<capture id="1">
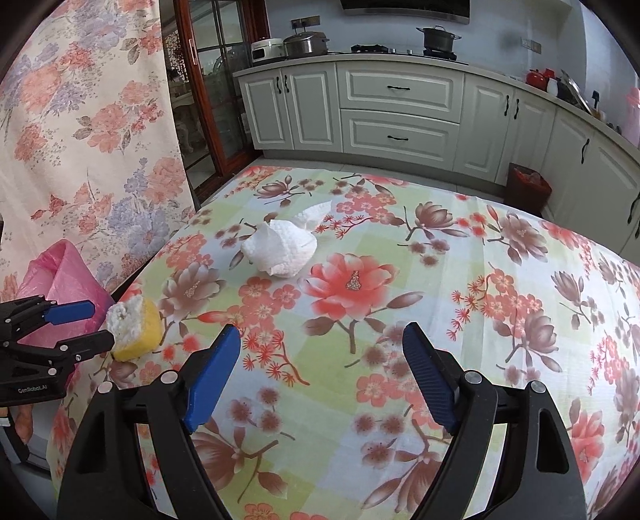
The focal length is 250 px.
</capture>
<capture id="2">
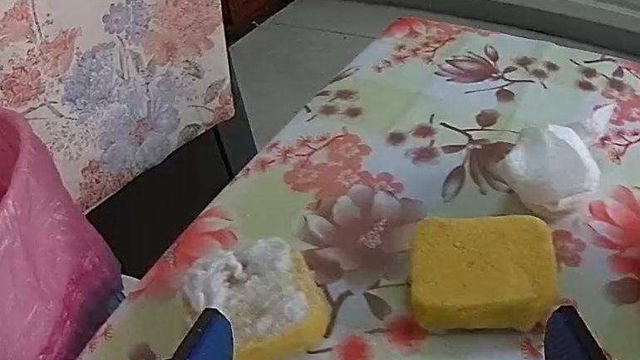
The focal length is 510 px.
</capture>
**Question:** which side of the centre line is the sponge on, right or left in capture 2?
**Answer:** right

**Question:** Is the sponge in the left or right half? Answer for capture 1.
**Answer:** left

